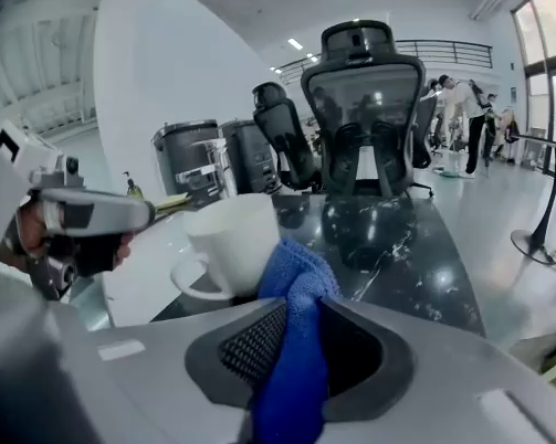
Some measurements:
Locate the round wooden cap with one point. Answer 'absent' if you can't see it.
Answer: absent
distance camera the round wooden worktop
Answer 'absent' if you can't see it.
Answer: absent
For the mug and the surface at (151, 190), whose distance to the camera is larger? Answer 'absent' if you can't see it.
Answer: The surface at (151, 190) is deeper.
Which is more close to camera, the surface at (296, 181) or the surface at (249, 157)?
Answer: The surface at (296, 181), I think.
